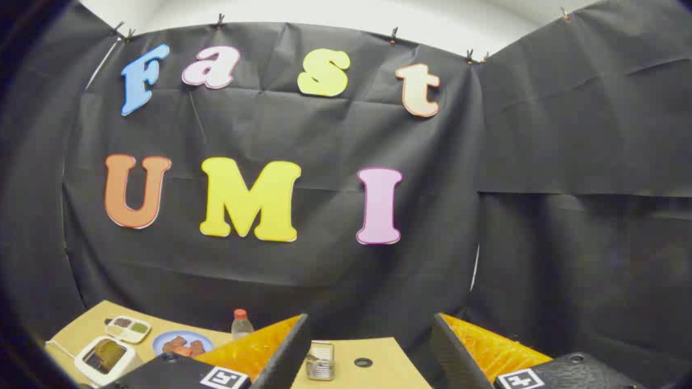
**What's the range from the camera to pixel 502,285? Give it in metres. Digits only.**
0.814

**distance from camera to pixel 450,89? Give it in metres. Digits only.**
1.019

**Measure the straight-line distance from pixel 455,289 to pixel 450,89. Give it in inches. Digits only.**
39.7

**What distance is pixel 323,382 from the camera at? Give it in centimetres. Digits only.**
51.8

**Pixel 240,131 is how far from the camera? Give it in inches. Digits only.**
34.5

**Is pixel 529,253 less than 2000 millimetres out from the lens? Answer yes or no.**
Yes

